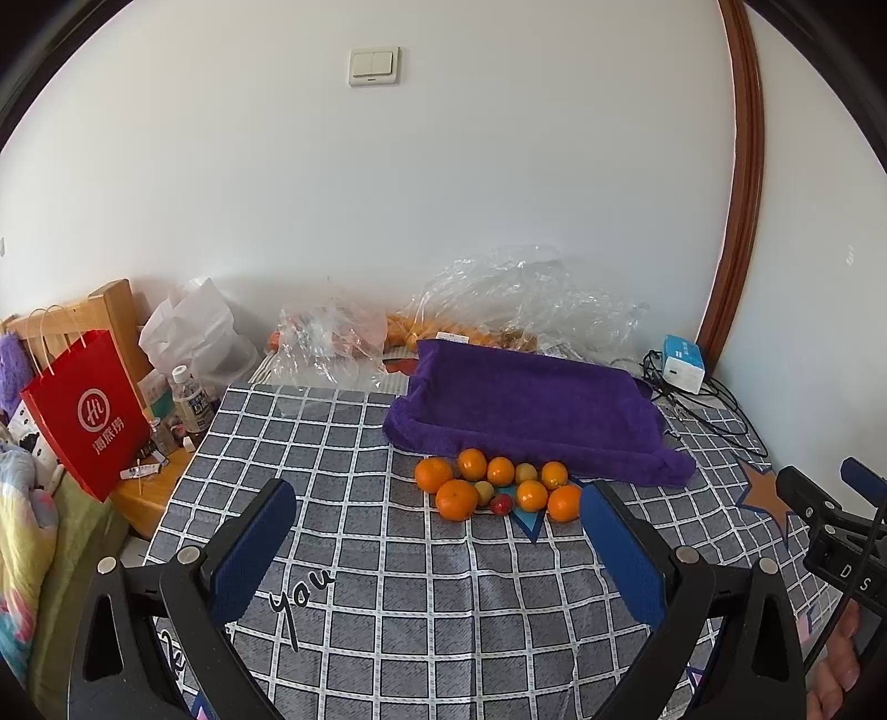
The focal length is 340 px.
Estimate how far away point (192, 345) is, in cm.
50.4
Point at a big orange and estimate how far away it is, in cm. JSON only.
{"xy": [457, 496], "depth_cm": 31.4}
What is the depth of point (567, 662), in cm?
19.6
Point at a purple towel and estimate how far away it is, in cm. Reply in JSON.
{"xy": [519, 406], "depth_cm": 47.6}
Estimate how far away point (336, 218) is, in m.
0.56
